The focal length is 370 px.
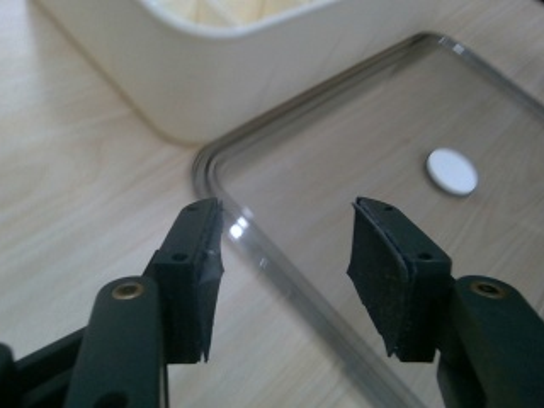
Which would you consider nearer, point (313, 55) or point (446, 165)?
point (313, 55)

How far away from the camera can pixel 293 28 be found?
6.73 inches

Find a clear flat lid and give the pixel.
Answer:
(504, 247)

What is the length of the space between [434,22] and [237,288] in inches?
13.83

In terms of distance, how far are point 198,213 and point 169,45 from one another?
3.47 inches

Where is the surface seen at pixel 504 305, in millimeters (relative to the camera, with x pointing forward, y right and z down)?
(65, 40, 17)

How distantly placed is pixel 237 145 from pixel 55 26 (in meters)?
0.141

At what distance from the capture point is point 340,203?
217 millimetres

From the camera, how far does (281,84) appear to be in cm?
21.3

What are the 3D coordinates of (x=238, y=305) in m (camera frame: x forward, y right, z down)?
(0.169, -0.015, 0.047)

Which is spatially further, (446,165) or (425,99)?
(425,99)

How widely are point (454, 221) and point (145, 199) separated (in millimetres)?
186

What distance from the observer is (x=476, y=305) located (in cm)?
6.5

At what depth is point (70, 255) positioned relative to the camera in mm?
157

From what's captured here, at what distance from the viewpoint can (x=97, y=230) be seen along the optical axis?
0.547 feet

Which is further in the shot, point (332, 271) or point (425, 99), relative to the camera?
point (425, 99)

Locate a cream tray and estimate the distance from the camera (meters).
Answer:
(249, 77), 0.177 meters

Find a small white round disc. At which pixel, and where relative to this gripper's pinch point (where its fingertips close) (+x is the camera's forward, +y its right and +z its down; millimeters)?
(451,172), offset (136, 114, -27)

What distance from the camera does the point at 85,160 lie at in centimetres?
18.3

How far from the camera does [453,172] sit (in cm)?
25.0
